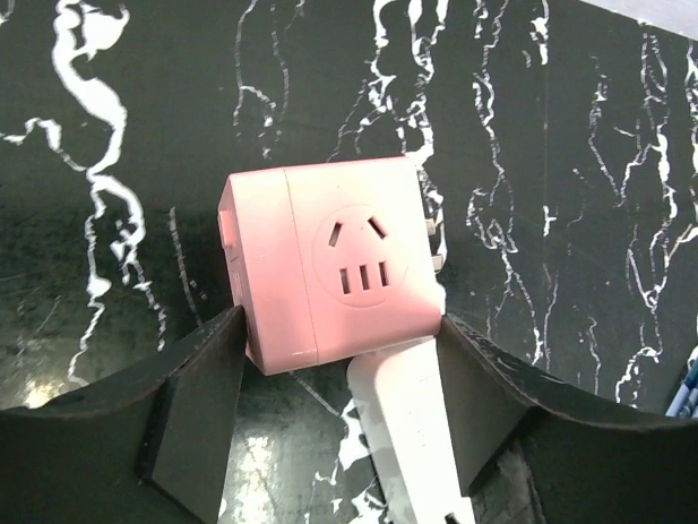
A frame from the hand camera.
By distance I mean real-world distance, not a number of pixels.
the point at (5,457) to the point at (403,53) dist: 8.5 in
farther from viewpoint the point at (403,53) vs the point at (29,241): The point at (403,53)
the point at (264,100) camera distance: 7.4 in
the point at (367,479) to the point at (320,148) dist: 5.8 in
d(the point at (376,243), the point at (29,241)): 4.9 in
